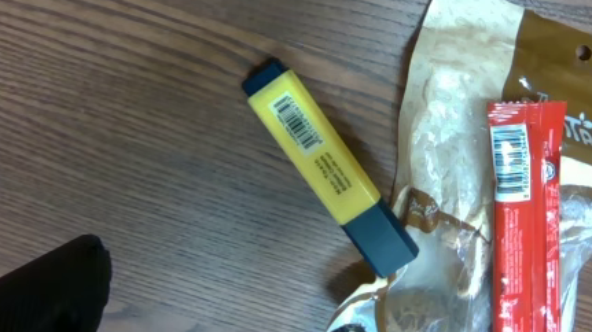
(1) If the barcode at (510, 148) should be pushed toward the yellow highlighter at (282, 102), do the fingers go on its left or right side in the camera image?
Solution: Right.
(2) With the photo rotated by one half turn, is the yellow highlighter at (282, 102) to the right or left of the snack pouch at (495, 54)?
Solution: Right.
